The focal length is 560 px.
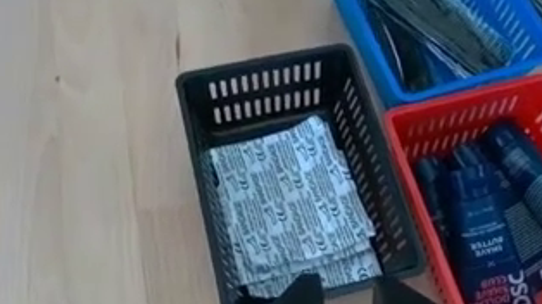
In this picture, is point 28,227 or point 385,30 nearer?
point 28,227

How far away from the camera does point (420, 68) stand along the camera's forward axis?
39.8 centimetres

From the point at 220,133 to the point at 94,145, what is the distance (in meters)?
0.086

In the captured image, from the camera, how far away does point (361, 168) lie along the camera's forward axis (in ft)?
1.153

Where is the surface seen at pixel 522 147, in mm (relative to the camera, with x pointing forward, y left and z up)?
(344, -158, 3)

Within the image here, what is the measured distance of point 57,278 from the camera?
0.346m

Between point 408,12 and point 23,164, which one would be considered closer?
point 23,164

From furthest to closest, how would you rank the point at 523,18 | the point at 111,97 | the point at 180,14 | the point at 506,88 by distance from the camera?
the point at 180,14 → the point at 111,97 → the point at 523,18 → the point at 506,88

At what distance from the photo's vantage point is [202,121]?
0.374 meters

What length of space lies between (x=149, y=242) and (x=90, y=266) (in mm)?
39

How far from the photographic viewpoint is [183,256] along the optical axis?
0.351m

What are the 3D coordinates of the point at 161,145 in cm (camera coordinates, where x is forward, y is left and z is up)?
(38.8, 7.4, 0.3)

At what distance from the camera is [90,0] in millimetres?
448

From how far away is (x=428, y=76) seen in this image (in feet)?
1.294

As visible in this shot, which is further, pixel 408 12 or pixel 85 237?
pixel 408 12

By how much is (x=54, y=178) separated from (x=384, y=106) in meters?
0.227

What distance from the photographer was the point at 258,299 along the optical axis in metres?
0.325

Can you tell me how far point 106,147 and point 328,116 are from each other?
0.502 ft

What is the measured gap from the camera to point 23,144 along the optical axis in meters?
0.391

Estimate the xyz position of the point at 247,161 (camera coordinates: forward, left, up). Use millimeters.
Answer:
(365, 15, -7)

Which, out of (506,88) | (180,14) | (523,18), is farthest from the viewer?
(180,14)

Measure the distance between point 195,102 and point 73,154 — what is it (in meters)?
0.096
